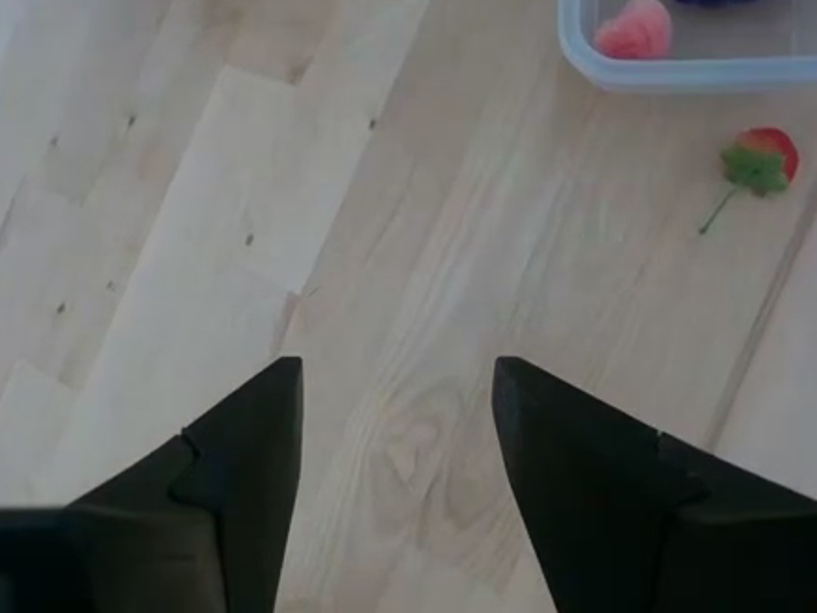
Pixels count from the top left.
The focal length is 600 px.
Q1. hmm, the pink fruit at pixel (634, 36)... left of my hand or right?
A1. right

Q2. Would a 41 centimetres advance of the TCP along its approach vector fall short of the pink fruit at pixel (634, 36)? Reply YES or NO.
A2. NO

